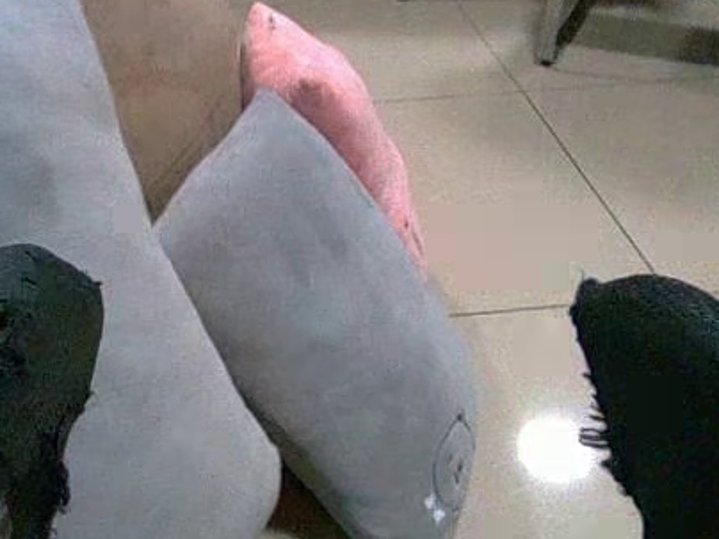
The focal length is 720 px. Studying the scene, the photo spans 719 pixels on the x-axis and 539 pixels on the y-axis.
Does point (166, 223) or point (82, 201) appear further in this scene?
point (166, 223)

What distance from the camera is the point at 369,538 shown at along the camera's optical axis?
22.78 inches

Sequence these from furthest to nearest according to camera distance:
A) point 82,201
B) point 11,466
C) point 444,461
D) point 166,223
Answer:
point 444,461 → point 166,223 → point 82,201 → point 11,466

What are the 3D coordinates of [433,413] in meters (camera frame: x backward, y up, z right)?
(-0.600, -0.115, 0.057)

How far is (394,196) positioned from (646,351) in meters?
0.680

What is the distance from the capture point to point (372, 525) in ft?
1.879

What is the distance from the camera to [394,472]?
572 mm

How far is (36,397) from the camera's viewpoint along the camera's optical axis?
0.072 m

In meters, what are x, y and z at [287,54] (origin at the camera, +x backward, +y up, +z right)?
(-0.668, 0.202, -0.068)

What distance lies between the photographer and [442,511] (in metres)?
0.608

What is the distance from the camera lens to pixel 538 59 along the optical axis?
1403mm

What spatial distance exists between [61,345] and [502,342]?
799 millimetres

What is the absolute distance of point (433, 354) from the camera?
2.019 ft

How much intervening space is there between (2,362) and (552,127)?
1.228m

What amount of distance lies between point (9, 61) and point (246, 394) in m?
0.301

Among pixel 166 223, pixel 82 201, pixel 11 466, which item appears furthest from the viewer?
pixel 166 223

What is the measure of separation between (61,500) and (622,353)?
0.067m

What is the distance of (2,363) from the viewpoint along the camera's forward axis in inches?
2.73

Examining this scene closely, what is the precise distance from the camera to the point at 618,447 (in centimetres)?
9.6

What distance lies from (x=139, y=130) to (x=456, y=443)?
361mm

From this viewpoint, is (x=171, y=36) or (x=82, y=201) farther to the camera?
(x=171, y=36)

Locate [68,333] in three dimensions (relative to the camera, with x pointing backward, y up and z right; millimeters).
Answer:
(-83, -8, -34)

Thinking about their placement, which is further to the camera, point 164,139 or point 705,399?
point 164,139
